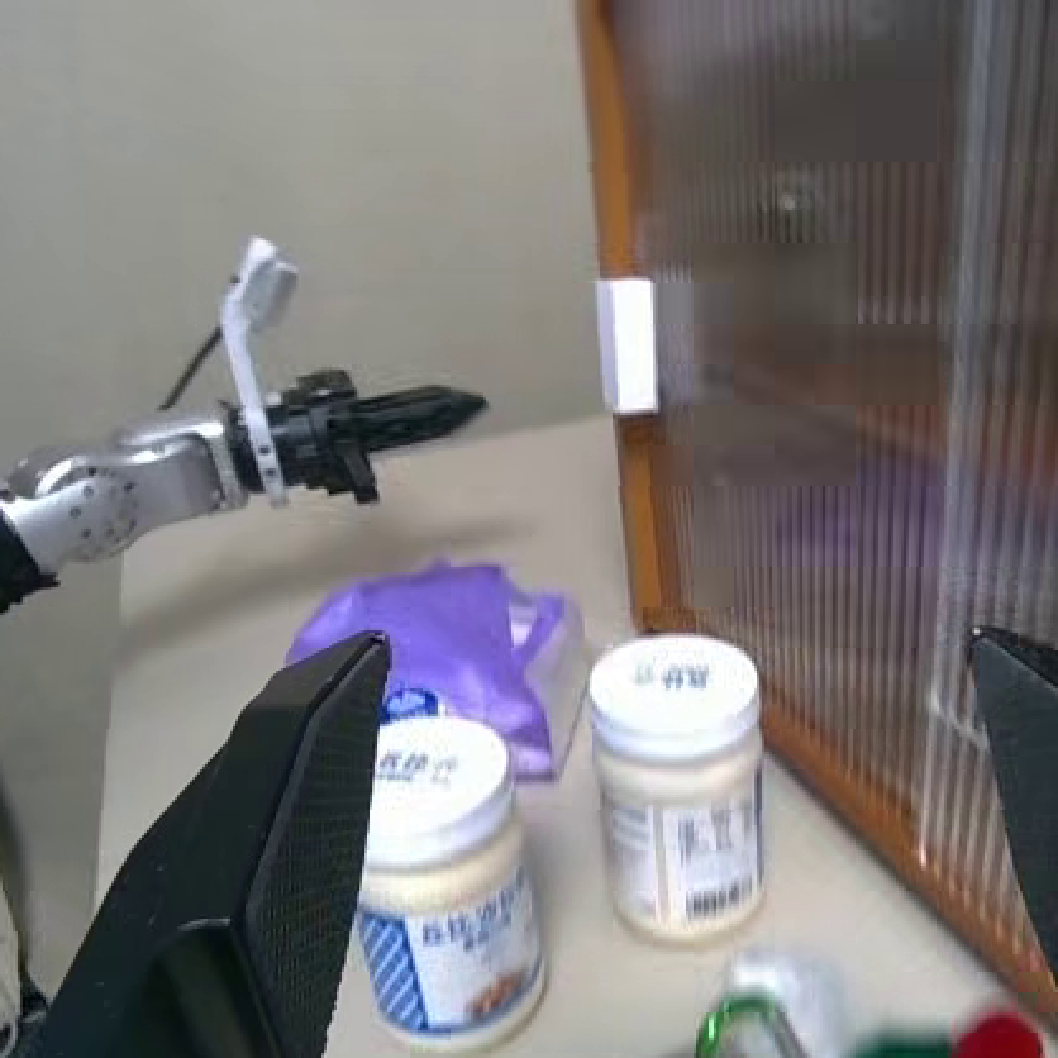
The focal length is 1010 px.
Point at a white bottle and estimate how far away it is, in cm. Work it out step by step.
Location: (677, 694)
Edges: (670, 635), (693, 940)
Span in the image = sqrt((693 - 670)**2 + (940 - 635)**2) = 306 px
True span ~ 10.2 cm
Depth = focal length * true span / span in the image = 1010 * 10.2 / 306 = 33.7 cm
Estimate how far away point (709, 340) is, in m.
0.38
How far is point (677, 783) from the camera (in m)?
0.31
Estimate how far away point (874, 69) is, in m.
0.26
